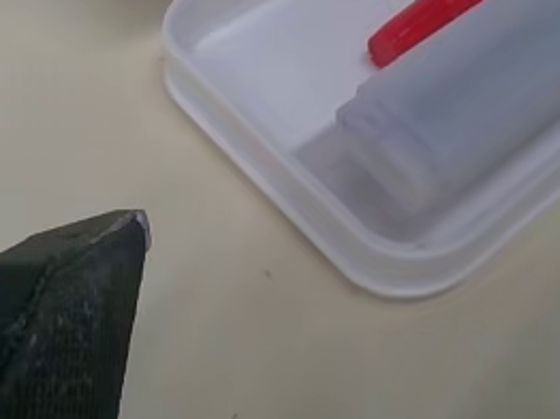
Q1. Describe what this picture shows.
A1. A white plastic tray holding a red object and a pale, cloudy-looking object sits on a cream surface, with a dark gripper finger at the lower left.

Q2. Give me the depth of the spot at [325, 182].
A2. About 179 mm

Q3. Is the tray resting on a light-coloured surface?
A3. Yes, it is.

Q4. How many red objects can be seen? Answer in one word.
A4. One

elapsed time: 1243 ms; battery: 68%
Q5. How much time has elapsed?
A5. The elapsed time is 1243 ms.

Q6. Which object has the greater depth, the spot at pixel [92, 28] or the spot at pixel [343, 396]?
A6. The spot at pixel [92, 28]

